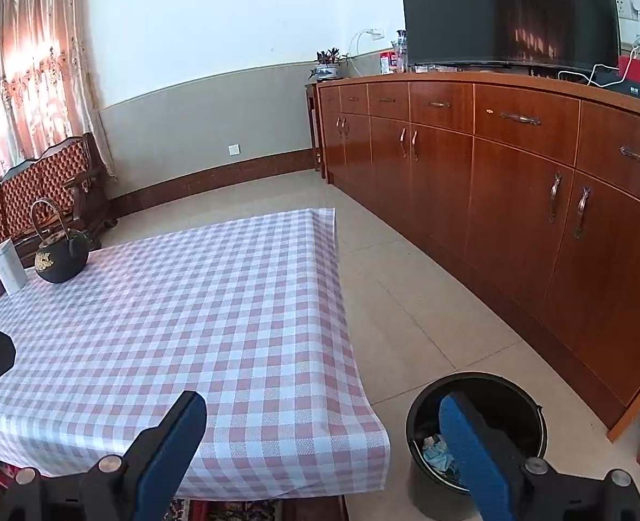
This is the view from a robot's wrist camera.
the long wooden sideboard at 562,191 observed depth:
65.0cm.
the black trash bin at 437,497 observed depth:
51.2cm.
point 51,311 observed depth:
48.5cm.
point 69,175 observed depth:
209.6cm.
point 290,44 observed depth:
237.5cm.
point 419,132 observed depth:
120.3cm.
